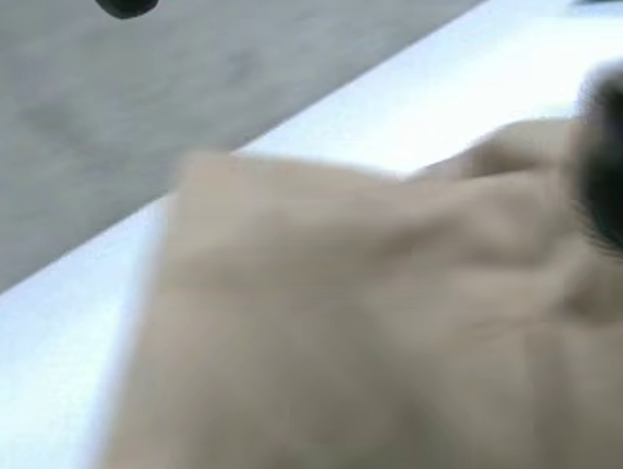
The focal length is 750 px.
| the spot at (x=473, y=27) camera depth | 78.0 cm |
| Distance (the spot at (x=414, y=168), the spot at (x=16, y=113)) | 35.4 cm |
| the spot at (x=395, y=6) depth (from camera) | 82.0 cm |
| distance from camera to the spot at (x=25, y=172) | 65.8 cm |
